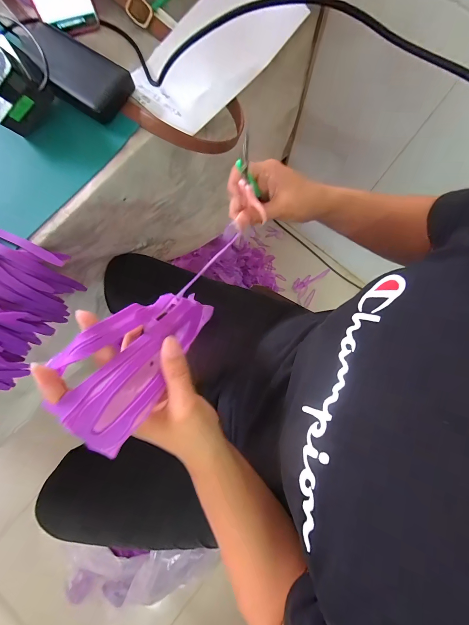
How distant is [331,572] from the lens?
0.18 m

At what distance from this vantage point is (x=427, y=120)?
56.9cm

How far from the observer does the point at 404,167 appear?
69.5 centimetres

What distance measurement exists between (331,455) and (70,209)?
39.2 cm

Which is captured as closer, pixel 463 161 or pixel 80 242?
pixel 80 242

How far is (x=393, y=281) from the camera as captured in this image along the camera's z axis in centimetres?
25.9

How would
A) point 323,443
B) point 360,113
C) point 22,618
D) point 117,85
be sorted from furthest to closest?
1. point 22,618
2. point 360,113
3. point 117,85
4. point 323,443

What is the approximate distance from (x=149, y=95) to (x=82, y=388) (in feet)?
1.29

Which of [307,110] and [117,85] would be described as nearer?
[117,85]

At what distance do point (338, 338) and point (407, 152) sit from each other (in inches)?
25.29

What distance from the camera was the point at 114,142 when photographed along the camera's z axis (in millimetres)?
368

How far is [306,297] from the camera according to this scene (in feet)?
3.68

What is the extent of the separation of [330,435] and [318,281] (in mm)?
961

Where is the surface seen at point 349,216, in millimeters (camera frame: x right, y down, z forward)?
(154, -129, 372)

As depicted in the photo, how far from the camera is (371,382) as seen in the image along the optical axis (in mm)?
216

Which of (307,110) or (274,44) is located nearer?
(274,44)

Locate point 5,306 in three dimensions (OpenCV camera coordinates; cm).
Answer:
(-28.1, -0.7, 34.1)

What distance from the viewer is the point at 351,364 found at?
0.777 feet

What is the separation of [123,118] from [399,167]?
0.66 m

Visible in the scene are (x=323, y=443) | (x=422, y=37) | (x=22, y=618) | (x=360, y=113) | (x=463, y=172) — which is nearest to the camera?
(x=323, y=443)

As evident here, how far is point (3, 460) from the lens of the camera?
1117 mm

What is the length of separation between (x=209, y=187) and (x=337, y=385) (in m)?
0.53

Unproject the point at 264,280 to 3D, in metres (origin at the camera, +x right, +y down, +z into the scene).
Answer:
(0.115, -0.122, 1.053)
